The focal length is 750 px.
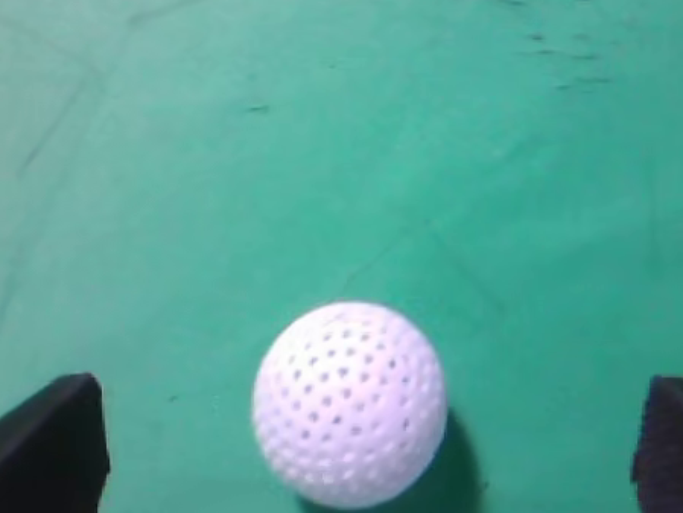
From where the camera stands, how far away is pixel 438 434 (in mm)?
148

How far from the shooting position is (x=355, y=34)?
0.197 metres

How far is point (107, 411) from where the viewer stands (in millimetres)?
179

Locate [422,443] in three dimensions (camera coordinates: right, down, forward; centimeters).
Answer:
(1.5, 3.6, 14.4)

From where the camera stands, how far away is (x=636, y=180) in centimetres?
18.6

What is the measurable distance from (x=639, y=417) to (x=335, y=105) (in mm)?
106

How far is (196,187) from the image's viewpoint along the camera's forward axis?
0.622 feet

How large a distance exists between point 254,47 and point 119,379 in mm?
91

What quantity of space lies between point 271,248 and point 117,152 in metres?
0.047

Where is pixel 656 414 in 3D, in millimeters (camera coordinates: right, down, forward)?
(48, 24, 114)

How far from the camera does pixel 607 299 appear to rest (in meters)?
0.180

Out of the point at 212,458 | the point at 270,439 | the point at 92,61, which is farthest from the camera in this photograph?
the point at 92,61

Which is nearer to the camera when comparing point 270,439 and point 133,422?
point 270,439

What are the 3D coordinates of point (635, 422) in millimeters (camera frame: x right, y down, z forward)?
(68, 38, 174)

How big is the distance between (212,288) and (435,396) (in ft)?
0.214

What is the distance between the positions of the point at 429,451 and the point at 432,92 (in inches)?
3.65

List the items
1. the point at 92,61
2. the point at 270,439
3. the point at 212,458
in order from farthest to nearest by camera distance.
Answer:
the point at 92,61 > the point at 212,458 > the point at 270,439

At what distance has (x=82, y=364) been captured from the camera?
0.181 m

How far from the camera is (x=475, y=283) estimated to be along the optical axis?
0.596ft

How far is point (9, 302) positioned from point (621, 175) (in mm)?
154

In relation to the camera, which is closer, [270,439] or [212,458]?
[270,439]

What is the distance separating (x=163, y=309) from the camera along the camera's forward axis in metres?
0.183
